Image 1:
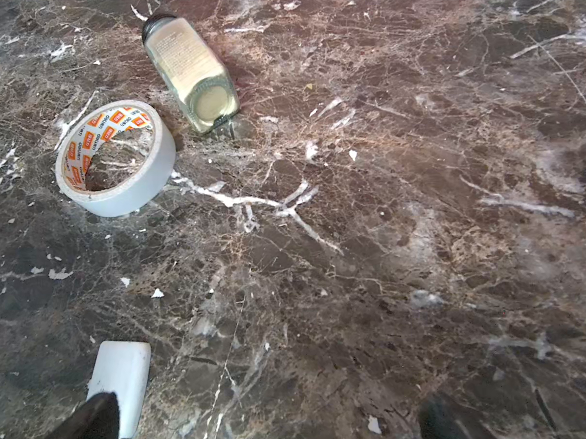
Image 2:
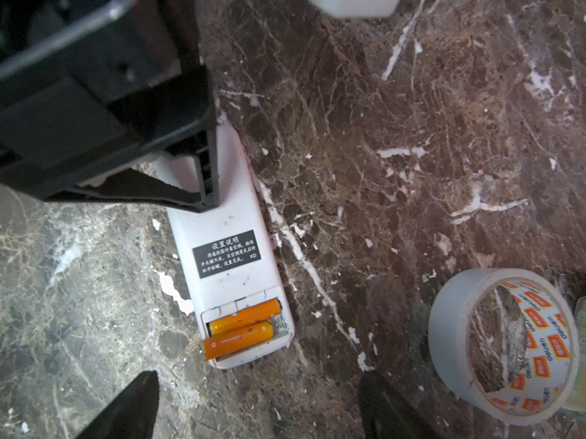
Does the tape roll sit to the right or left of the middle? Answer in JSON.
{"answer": "right"}
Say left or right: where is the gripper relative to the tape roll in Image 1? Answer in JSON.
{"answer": "right"}
